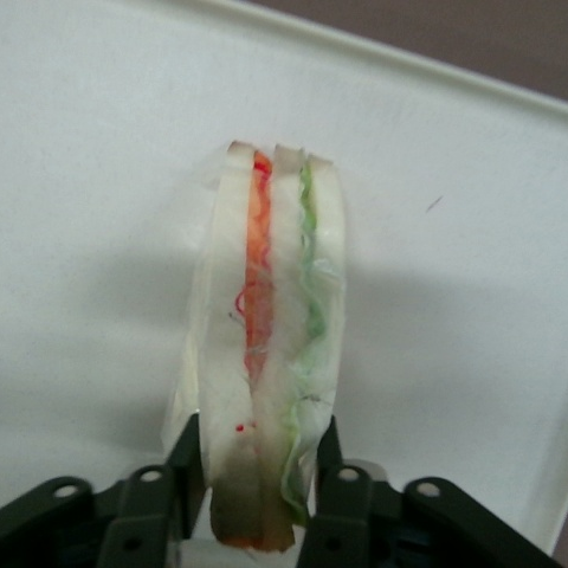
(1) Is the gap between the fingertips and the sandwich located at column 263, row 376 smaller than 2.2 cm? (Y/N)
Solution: N
